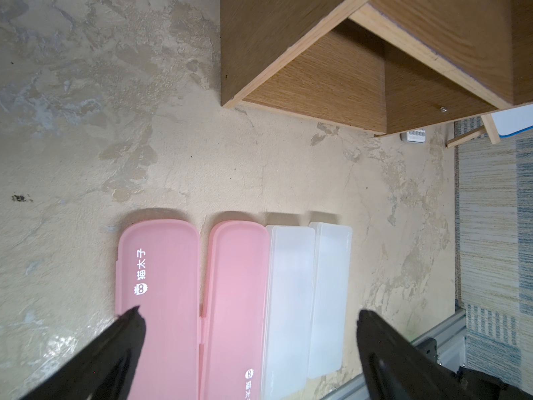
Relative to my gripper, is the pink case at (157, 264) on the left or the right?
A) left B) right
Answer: A
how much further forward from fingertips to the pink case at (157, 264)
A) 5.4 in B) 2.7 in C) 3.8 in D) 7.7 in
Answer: C
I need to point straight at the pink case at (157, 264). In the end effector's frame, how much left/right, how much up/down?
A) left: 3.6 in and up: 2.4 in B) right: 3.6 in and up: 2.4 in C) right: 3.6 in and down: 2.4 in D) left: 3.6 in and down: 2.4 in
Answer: D
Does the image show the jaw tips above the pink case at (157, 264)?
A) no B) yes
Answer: A
